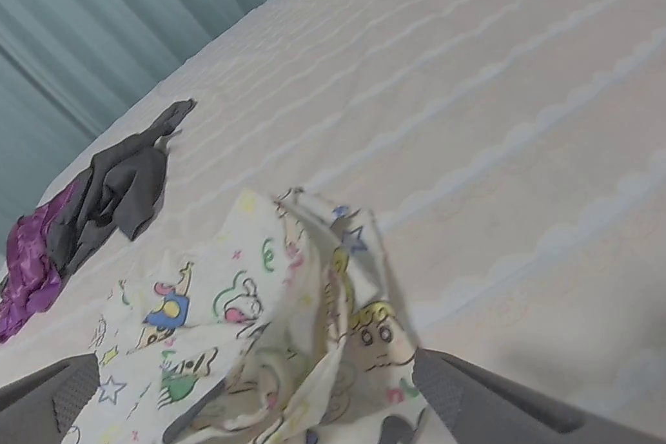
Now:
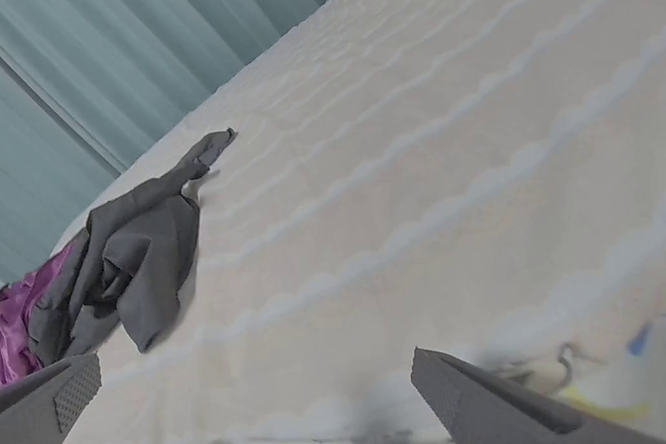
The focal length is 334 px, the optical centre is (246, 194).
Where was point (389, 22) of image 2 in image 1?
[309, 23]
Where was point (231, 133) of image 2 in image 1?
[192, 102]
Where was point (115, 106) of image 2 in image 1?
[92, 74]
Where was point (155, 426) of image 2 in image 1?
[139, 269]
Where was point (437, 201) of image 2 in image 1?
[285, 142]
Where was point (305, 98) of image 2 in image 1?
[243, 79]
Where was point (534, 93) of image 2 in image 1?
[350, 85]
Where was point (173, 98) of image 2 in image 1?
[146, 68]
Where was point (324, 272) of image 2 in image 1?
[229, 179]
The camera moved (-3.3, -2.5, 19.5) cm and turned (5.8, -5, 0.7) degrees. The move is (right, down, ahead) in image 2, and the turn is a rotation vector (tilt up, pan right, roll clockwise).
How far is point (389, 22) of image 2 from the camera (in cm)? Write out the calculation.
In image 1: (309, 23)
Lens distortion: too large to triangulate
Depth by eye ≈ 42.8 cm
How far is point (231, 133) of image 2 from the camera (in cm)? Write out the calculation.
In image 1: (192, 102)
Lens distortion: small
With the camera's turn undone = (192, 102) rotated by (-5.8, 5, -0.7) degrees = (222, 139)
Shift in x = 222 − 231 = -9 px, too small to triangulate
Depth by eye ≈ 55.3 cm
